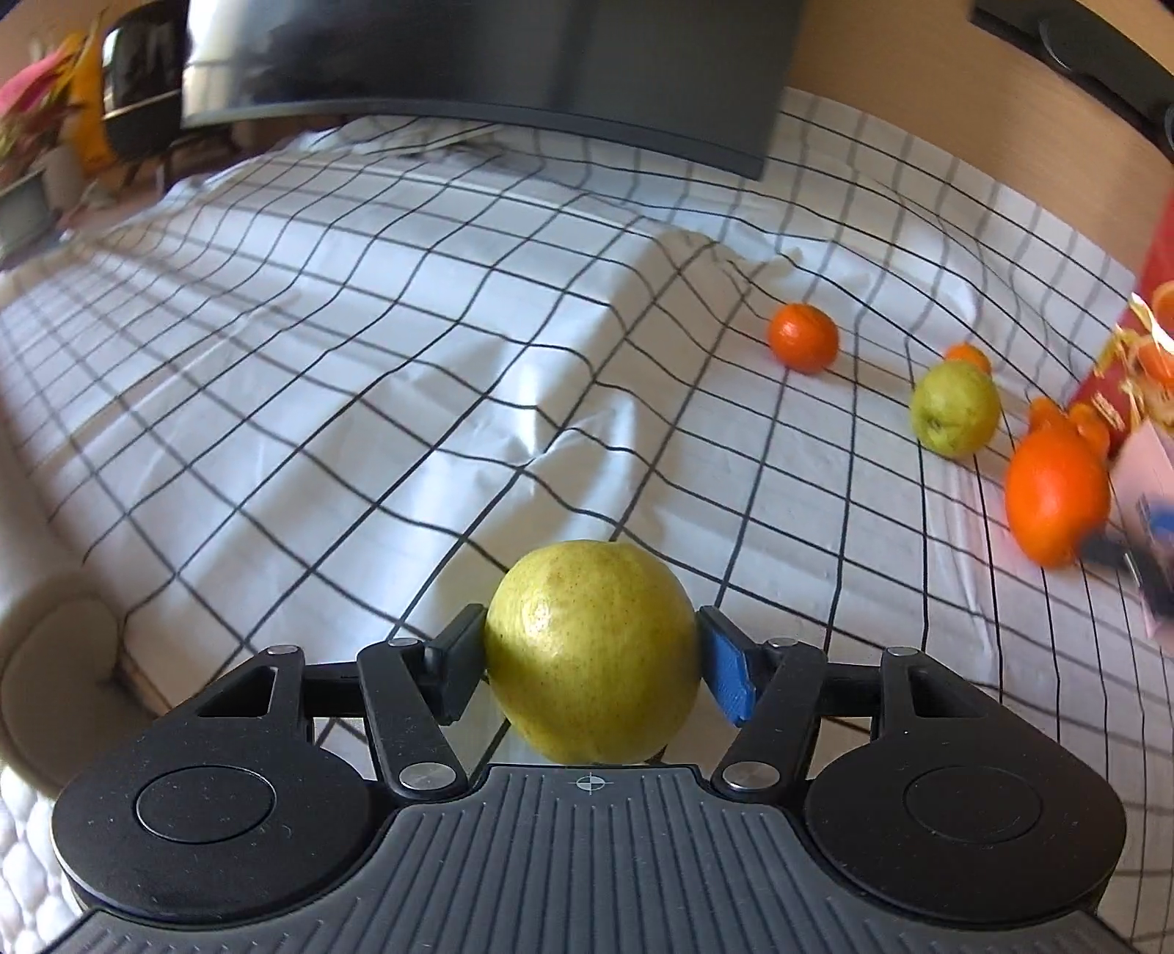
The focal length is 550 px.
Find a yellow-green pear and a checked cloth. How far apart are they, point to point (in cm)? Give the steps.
Yellow-green pear: pixel (591, 654), depth ≈ 11.4 cm
Checked cloth: pixel (367, 353), depth ≈ 27.2 cm
Gap across the image ≈ 15.9 cm
Depth gap = 27.2 − 11.4 = 15.8 cm
Distance = √(gap across the image² + depth gap²) = √(15.9² + 15.8²) = 22.4 cm
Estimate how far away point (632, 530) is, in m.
0.219
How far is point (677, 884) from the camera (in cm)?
4.3
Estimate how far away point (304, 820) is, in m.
0.048
